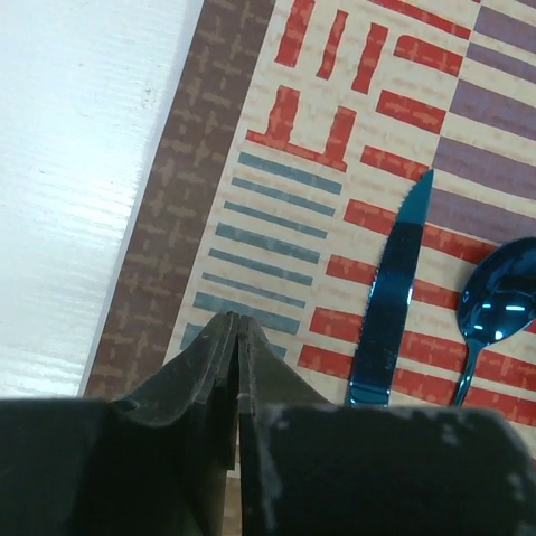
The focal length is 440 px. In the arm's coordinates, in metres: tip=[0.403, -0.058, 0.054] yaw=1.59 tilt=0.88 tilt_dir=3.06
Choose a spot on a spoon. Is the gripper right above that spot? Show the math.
Spoon: at (519, 279)
Going straight down, the gripper lands at: (231, 309)
Offset right in the image: about 0.118 m
Offset up in the image: about 0.014 m
Image right, in the arm's axes = (cos(yaw), sin(yaw)) = (cos(1.59), sin(1.59)) = (-0.019, 1.000)
Image up, in the arm's axes = (-sin(yaw), cos(yaw)) = (-1.000, -0.019)
Move = offset right * image right + offset up * image up = 0.118 * (-0.019, 1.000) + 0.014 * (-1.000, -0.019) = (-0.016, 0.118) m
New position = tip + move = (0.403, -0.058) + (-0.016, 0.118) = (0.387, 0.060) m
Distance to move = sqrt((-0.016)^2 + 0.118^2) = 0.119 m
Lined up (within 0.02 m)? 0.119 >= 0.02, so no
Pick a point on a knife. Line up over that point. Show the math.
Knife: at (389, 295)
Going straight down, the gripper lands at: (231, 309)
Offset right in the image: about 0.070 m
Offset up in the image: about 0.006 m
Image right, in the arm's axes = (cos(yaw), sin(yaw)) = (cos(1.59), sin(1.59)) = (-0.019, 1.000)
Image up, in the arm's axes = (-sin(yaw), cos(yaw)) = (-1.000, -0.019)
Move = offset right * image right + offset up * image up = 0.070 * (-0.019, 1.000) + 0.006 * (-1.000, -0.019) = (-0.007, 0.070) m
New position = tip + move = (0.403, -0.058) + (-0.007, 0.070) = (0.396, 0.012) m
Distance to move = sqrt((-0.007)^2 + 0.070^2) = 0.070 m
Lined up already (within 0.02 m)? 0.070 >= 0.02, so no
